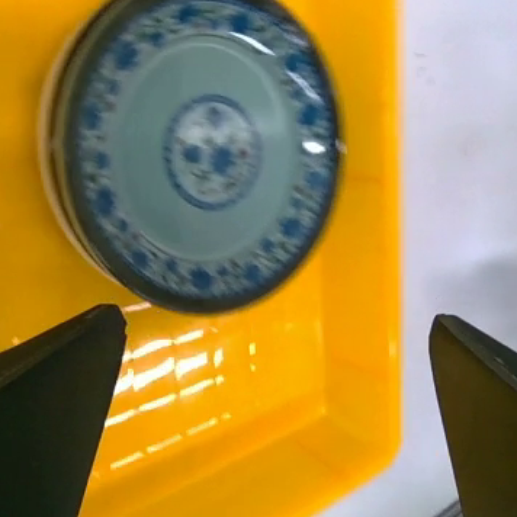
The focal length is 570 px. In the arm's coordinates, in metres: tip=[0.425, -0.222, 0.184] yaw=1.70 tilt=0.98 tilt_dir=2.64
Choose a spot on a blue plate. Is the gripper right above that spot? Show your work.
Blue plate: pixel (198, 144)
Where the gripper would land: (97, 266)
Error right in the image ~ 0.051 m
Error up in the image ~ 0.052 m
Image right, in the arm's axes = (cos(yaw), sin(yaw)) = (cos(1.70), sin(1.70)) = (-0.129, 0.992)
Image up, in the arm's axes = (-sin(yaw), cos(yaw)) = (-0.992, -0.129)
Move = error right * image right + error up * image up = 0.051 * (-0.129, 0.992) + 0.052 * (-0.992, -0.129) = (-0.058, 0.044) m
New position = tip + move = (0.425, -0.222) + (-0.058, 0.044) = (0.367, -0.178) m
Length of the move = sqrt((-0.058)**2 + 0.044**2) = 0.073 m
Lined up (within 0.02 m)? 0.073 >= 0.02, so no
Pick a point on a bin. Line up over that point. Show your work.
Bin: pixel (267, 397)
Where the gripper would land: (97, 266)
Error right in the image ~ 0.127 m
Error up in the image ~ -0.103 m
Image right, in the arm's axes = (cos(yaw), sin(yaw)) = (cos(1.70), sin(1.70)) = (-0.129, 0.992)
Image up, in the arm's axes = (-sin(yaw), cos(yaw)) = (-0.992, -0.129)
Move = error right * image right + error up * image up = 0.127 * (-0.129, 0.992) + (-0.103) * (-0.992, -0.129) = (0.086, 0.139) m
New position = tip + move = (0.425, -0.222) + (0.086, 0.139) = (0.511, -0.083) m
Length of the move = sqrt(0.086**2 + 0.139**2) = 0.163 m
Already lined up (within 0.02 m)? 0.163 >= 0.02, so no
